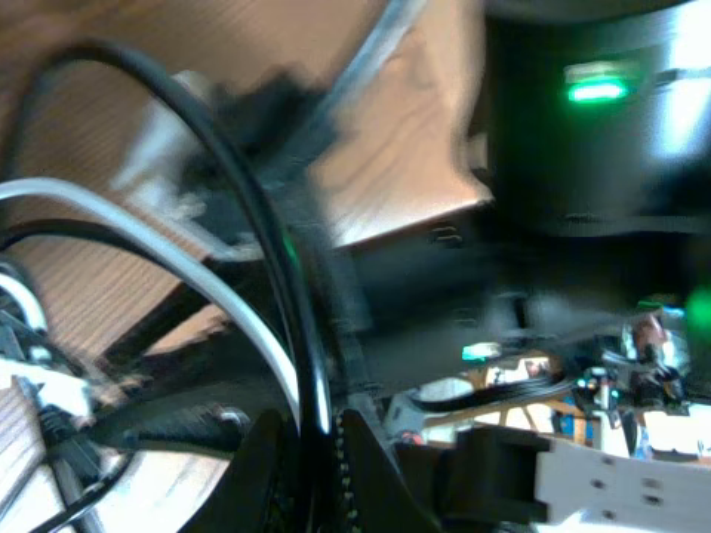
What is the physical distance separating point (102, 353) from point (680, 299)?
0.858 ft

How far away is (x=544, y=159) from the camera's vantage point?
0.12 meters

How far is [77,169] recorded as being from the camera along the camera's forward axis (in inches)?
10.09

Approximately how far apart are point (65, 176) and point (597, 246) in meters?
0.26

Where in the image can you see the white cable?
(25, 187)

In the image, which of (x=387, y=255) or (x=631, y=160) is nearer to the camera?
(x=631, y=160)

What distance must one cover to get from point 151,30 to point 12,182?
5.91 inches

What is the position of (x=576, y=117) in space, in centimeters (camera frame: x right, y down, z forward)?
(4.8, -3.3, 10.9)

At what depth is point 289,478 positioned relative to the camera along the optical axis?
7.6 cm

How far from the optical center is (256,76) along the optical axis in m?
0.40

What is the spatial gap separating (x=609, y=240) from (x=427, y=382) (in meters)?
0.07

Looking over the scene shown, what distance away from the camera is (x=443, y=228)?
160mm

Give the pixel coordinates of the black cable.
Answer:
(233, 176)

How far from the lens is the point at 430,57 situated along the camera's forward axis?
0.74m

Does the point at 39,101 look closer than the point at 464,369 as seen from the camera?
No

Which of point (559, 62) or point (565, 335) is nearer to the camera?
point (559, 62)

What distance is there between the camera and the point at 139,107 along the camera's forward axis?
0.29 m

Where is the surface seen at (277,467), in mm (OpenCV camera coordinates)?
(-12, 31, 73)

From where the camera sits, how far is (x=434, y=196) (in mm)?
703
